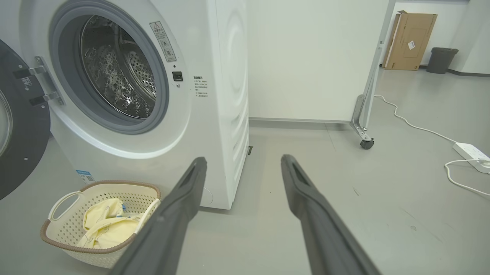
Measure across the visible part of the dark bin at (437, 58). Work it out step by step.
True span ≈ 25.8 cm
Edges: (430, 57), (450, 62)
Span in the image = √((450 − 430)² + (62 − 57)²) = 21 px
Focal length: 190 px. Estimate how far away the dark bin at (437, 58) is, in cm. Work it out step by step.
Depth = focal length × true span ÷ span in the image = 190 × 25.8 ÷ 21 = 233.4 cm
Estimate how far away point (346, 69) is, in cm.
95.7
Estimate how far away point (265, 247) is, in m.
0.557
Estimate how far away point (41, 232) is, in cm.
45.9
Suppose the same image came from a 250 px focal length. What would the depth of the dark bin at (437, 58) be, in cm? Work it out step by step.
Depth = focal length × true span ÷ span in the image = 250 × 25.8 ÷ 21 = 307.1 cm
